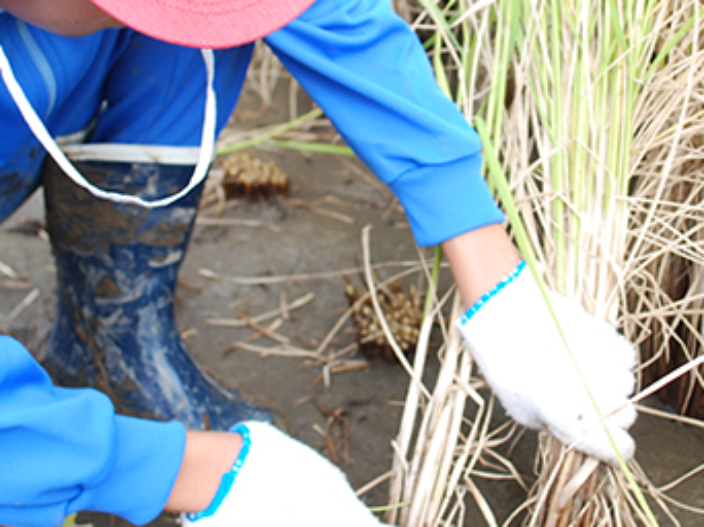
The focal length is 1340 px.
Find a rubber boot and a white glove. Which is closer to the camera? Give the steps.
Rubber boot: pixel (128, 297), depth ≈ 105.1 cm
White glove: pixel (295, 519), depth ≈ 83.8 cm
Depths: 83.8 < 105.1
Closer: white glove
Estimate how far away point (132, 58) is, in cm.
99.3
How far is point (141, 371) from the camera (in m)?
1.06
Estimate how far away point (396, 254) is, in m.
1.25
